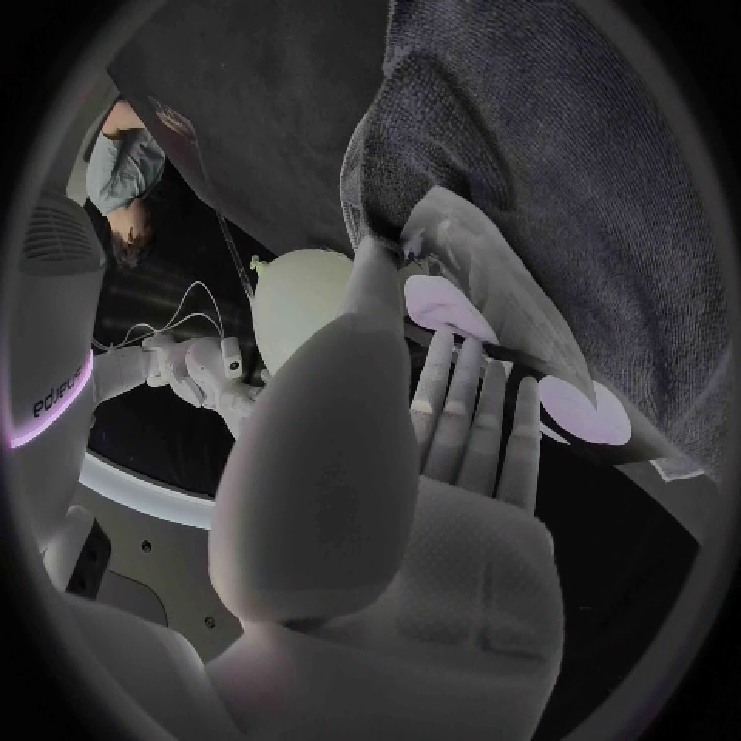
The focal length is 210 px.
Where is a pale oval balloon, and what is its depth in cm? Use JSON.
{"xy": [297, 294], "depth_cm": 20.5}
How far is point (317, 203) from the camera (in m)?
0.164
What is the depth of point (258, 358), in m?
1.138
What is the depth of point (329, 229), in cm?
20.3
